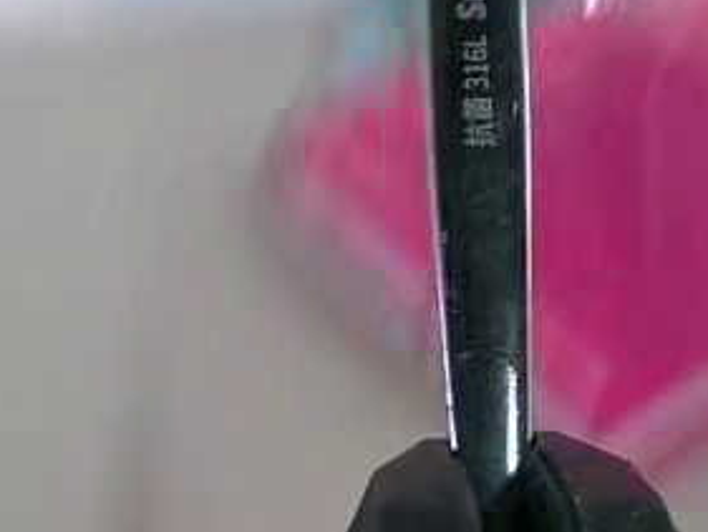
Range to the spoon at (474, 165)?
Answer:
Approximately 10.3 cm.
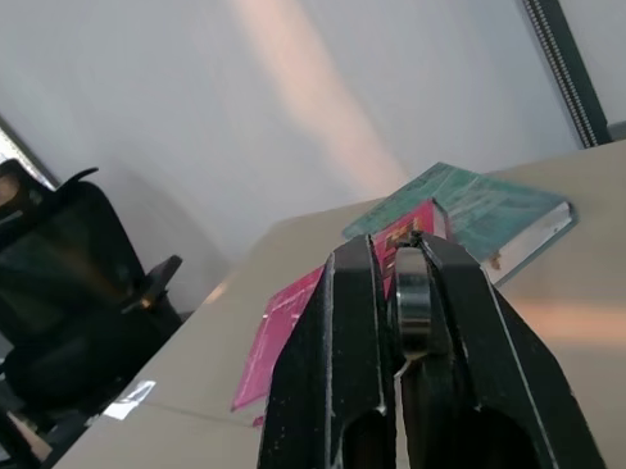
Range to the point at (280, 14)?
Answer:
Approximately 89.3 cm.
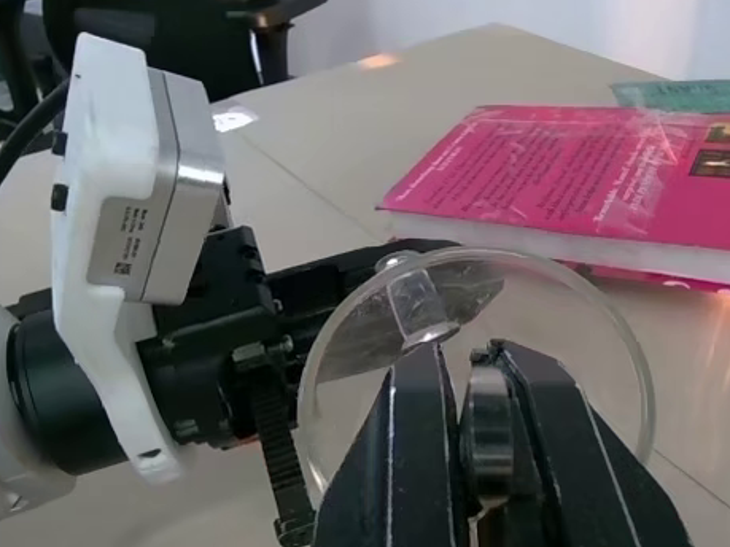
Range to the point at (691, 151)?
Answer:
Approximately 37.5 cm.
